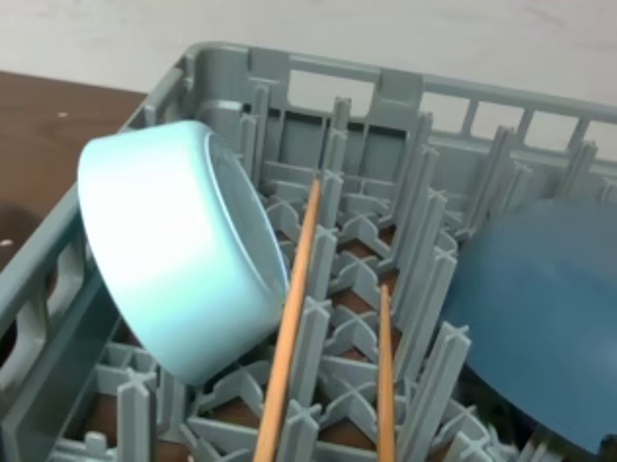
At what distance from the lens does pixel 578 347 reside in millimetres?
234

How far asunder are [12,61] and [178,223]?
1.549ft

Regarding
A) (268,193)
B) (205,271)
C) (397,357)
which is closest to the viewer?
(205,271)

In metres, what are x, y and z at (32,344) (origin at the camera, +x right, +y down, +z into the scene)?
(-0.103, 0.042, 0.228)

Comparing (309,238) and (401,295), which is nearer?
(309,238)

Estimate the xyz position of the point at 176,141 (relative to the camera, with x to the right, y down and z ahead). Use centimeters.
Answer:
(-5.3, -3.6, 25.5)

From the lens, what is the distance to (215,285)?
9.16 inches

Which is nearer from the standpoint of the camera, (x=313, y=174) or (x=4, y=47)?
(x=313, y=174)

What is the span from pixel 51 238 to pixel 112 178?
33 millimetres

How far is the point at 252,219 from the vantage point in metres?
0.280

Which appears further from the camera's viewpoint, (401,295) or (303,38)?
(303,38)

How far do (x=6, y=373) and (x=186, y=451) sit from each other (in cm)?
9.1

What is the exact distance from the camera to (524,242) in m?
0.277

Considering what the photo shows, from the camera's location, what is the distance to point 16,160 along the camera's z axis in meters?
0.470

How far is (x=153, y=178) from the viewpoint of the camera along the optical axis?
23.8 cm

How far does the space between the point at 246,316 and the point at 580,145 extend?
318 mm

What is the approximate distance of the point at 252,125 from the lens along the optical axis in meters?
0.455

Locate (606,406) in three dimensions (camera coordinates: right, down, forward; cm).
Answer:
(10.4, 6.2, 22.5)

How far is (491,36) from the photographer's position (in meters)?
0.565

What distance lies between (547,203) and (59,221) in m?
0.226

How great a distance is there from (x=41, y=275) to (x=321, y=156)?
0.942 feet

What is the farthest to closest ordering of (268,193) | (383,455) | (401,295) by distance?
1. (268,193)
2. (401,295)
3. (383,455)

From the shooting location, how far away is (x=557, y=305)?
0.245 metres
